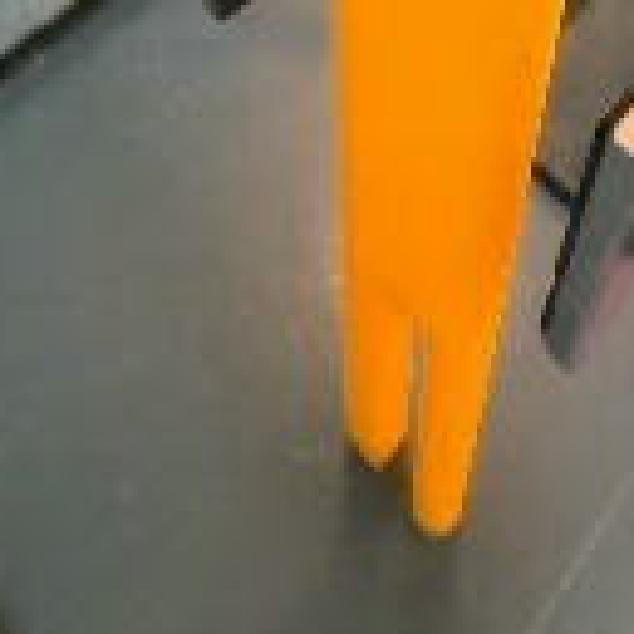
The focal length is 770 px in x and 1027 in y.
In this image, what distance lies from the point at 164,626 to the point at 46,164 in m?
0.144

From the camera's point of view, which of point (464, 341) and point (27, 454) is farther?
point (27, 454)

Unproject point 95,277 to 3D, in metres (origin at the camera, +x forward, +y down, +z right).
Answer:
(0.270, -0.010, -0.077)

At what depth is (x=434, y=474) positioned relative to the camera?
20.1 cm

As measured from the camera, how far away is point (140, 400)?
0.250m

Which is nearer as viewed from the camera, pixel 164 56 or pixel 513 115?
pixel 513 115

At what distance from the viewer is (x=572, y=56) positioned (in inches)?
11.64

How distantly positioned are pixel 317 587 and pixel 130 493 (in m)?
0.061

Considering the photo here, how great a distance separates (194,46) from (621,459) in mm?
203

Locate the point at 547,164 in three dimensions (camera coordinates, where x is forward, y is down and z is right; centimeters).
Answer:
(27.4, -4.1, 8.4)

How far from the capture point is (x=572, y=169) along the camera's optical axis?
0.895 feet

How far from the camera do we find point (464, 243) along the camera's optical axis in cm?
13.8

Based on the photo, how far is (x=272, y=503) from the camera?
0.766 feet

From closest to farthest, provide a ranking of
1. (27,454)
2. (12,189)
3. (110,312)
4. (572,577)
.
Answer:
(572,577) → (27,454) → (110,312) → (12,189)

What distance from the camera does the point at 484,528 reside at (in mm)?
227

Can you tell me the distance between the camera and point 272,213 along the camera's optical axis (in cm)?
27.9

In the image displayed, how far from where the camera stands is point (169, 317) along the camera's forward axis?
0.861ft

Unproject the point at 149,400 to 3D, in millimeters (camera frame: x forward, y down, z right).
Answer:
(250, 20, -53)

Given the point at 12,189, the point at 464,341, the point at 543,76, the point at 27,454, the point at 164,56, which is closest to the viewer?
the point at 543,76

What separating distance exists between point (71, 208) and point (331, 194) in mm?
95

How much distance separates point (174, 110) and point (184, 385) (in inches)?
3.69

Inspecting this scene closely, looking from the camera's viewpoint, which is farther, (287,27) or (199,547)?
(287,27)

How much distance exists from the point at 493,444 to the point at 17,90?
213 mm
